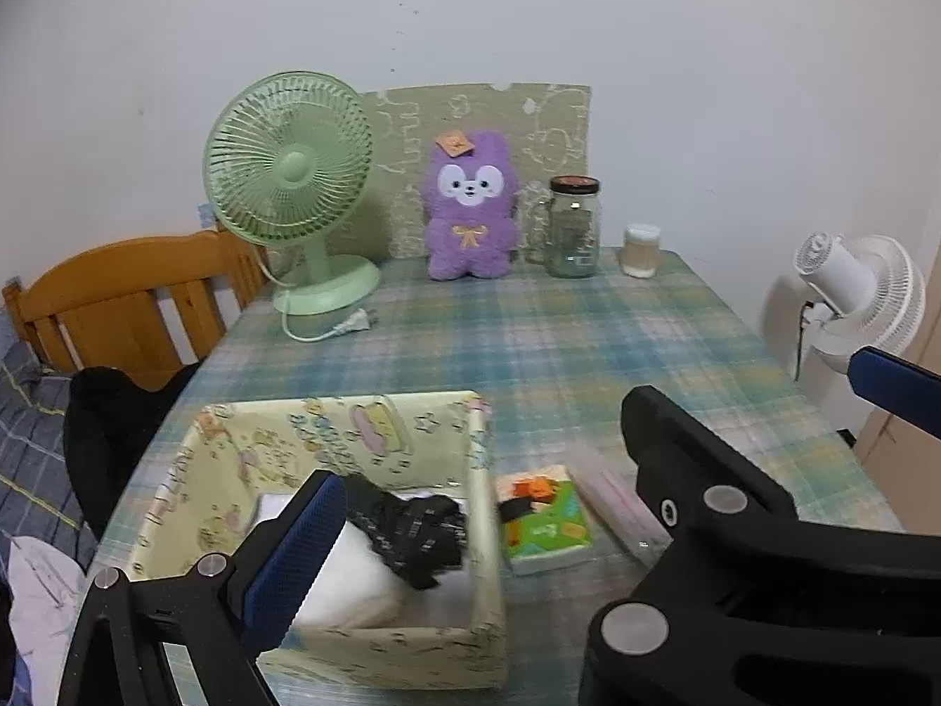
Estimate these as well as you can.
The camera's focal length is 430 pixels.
If you faced the camera, which of your ears, right or left, would be farther from the box @ (239, 451)?
left
Which edge of the photo, left or right, is the green desk fan @ (289, 150) farther from?
right
If a hand at the photo's centre retreats from the green desk fan @ (289, 150), does it go left or right?
right
If the white fan @ (871, 287) is nudged a bit to the left in the camera view, does the horizontal gap between it and the purple plush toy @ (469, 191) shrink?
yes
Would the green desk fan @ (289, 150) have a smaller row number than the white fan @ (871, 287) in an image array where row 0 is the top?
yes
If the robot visits the purple plush toy @ (469, 191) first and then the white fan @ (871, 287), which way does it travel between them, right or left?
right
